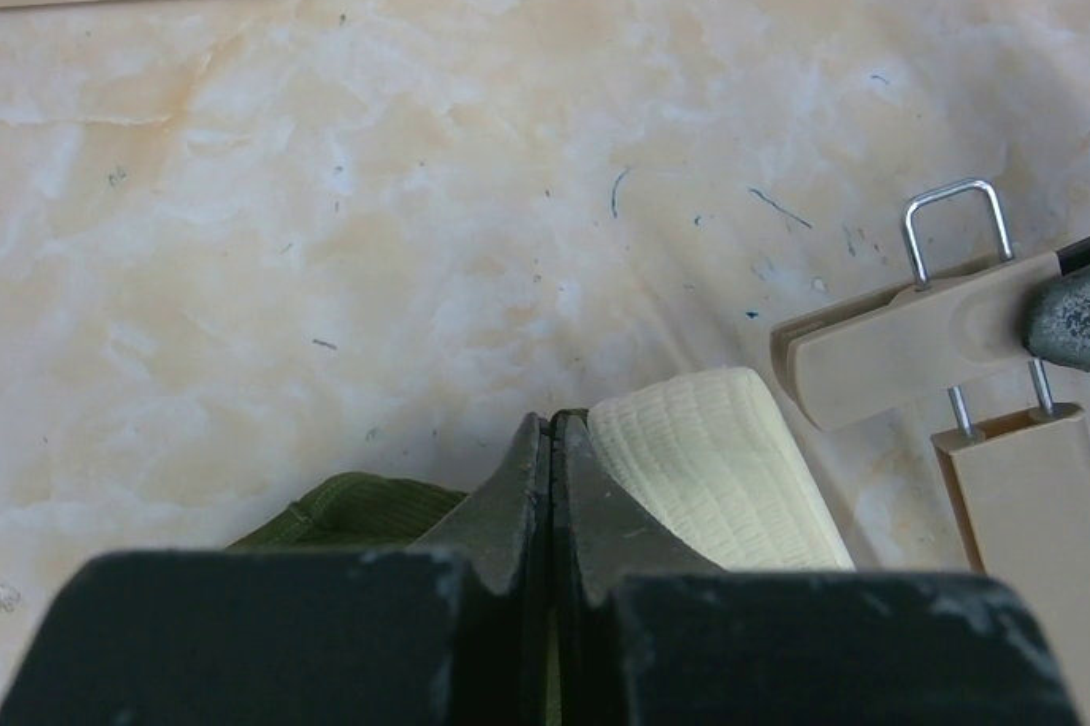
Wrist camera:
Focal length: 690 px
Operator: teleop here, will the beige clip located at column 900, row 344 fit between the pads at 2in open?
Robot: yes
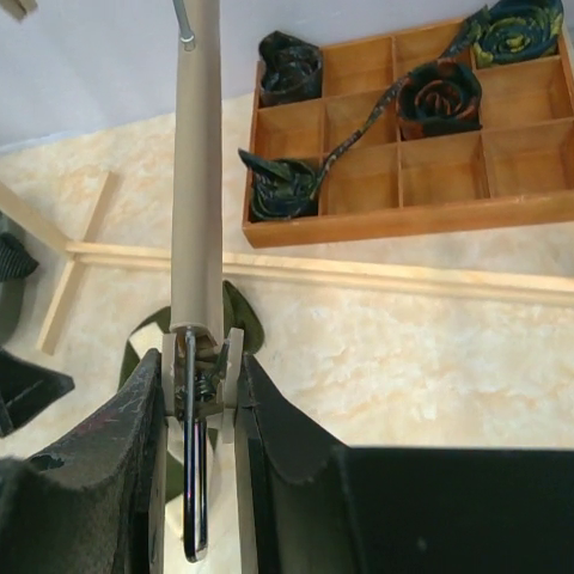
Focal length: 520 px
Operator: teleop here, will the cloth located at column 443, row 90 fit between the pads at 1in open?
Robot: no
